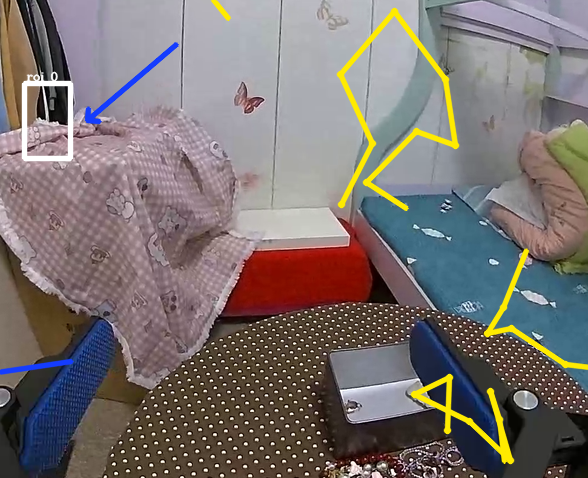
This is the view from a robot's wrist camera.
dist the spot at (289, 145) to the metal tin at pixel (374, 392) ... 131 cm
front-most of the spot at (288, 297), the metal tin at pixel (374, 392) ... the metal tin at pixel (374, 392)
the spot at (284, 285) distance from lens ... 144 cm
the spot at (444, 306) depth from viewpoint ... 102 cm
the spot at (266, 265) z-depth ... 138 cm
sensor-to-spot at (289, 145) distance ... 157 cm
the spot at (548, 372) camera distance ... 40 cm
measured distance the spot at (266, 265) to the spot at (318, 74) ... 81 cm
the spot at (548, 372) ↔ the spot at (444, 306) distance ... 63 cm
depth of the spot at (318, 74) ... 145 cm
